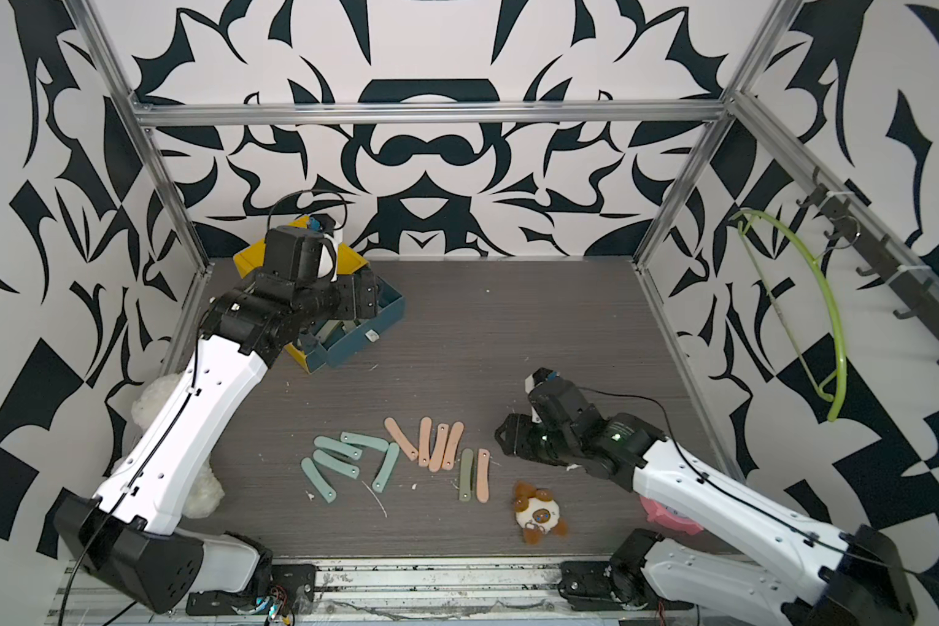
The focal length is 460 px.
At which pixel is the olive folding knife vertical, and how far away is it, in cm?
(465, 491), 85.3 cm
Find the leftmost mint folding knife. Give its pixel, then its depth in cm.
(329, 494), 84.7 cm
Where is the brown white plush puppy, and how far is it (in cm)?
(537, 513), 79.9 cm
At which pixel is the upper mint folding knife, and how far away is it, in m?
(322, 442), 0.907 m
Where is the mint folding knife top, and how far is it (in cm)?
(380, 445), 90.8 cm
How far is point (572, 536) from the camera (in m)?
0.81
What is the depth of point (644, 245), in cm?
122.1
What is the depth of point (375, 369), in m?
1.03
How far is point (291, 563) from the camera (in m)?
0.79
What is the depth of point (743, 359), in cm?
91.2
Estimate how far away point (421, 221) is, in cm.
118.2
